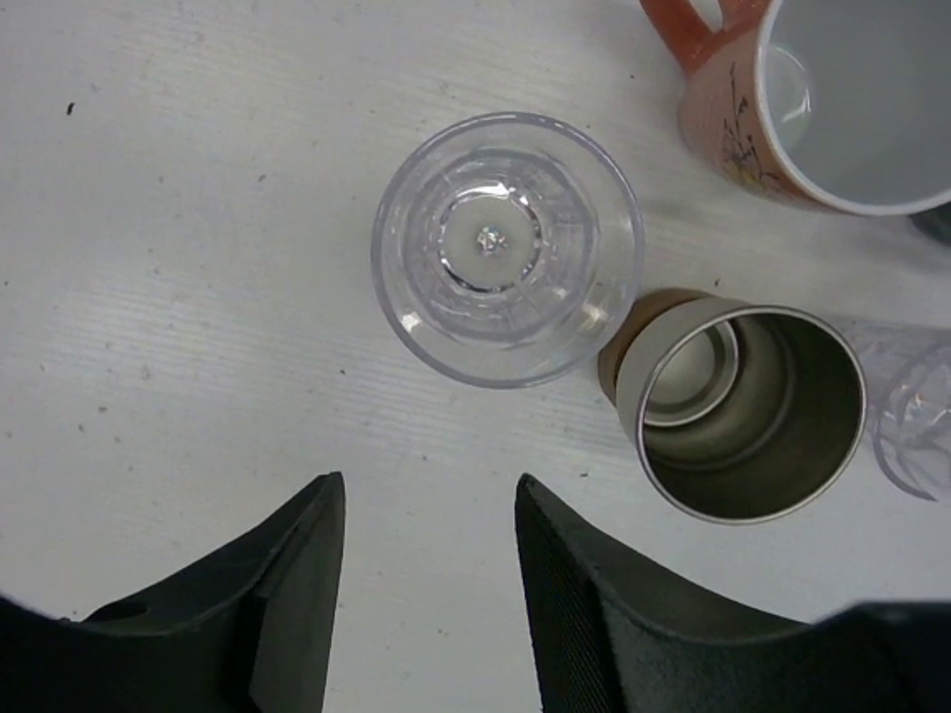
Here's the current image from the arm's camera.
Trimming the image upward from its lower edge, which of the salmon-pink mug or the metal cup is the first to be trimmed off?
the metal cup
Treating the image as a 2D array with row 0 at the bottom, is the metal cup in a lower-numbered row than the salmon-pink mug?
yes
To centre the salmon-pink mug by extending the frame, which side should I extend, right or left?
right
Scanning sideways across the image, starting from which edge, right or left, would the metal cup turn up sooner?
right
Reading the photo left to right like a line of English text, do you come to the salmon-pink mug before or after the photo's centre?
after
